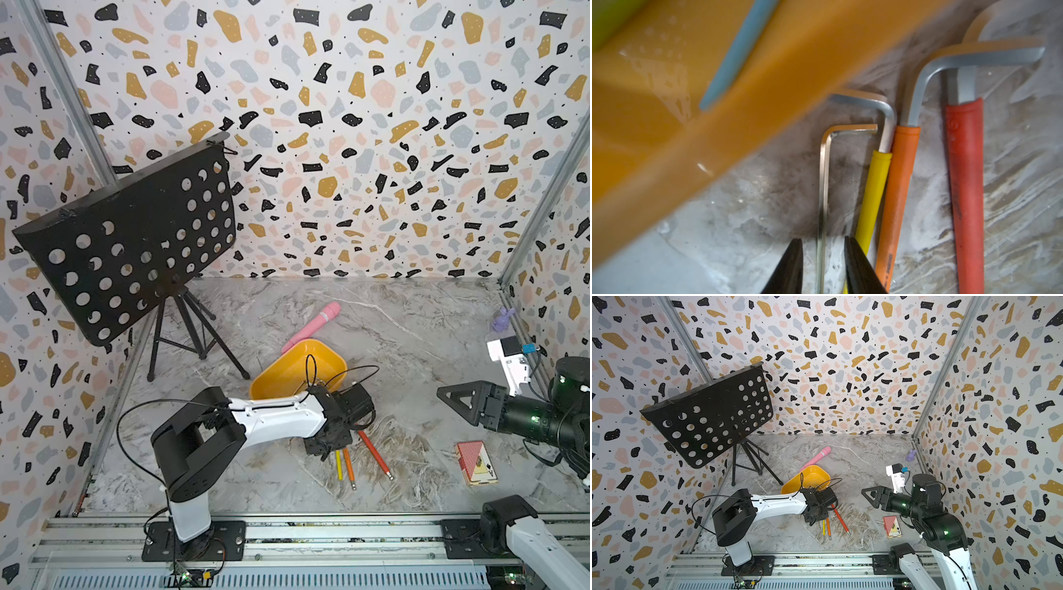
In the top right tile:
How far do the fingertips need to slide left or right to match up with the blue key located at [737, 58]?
3.7 cm left

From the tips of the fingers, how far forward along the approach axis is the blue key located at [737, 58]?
around 1.6 cm

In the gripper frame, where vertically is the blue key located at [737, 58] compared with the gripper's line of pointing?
9.0 cm up

